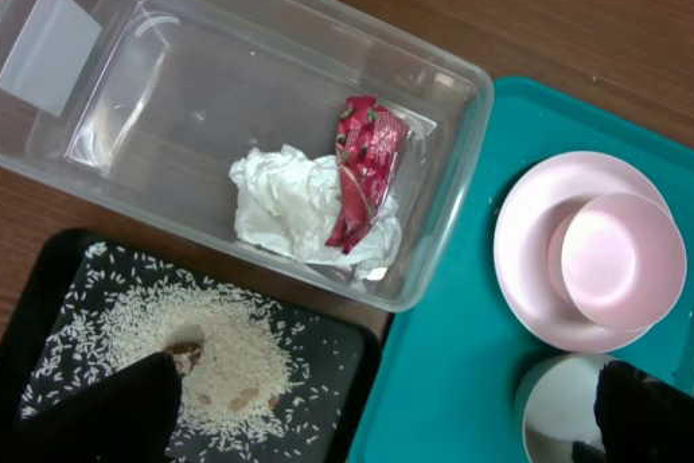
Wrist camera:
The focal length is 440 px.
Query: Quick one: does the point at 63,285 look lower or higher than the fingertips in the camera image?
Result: higher
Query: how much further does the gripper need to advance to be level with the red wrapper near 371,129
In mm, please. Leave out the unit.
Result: 285
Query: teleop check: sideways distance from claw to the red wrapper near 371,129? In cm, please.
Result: left by 1.5
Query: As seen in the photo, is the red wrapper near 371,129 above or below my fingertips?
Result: above
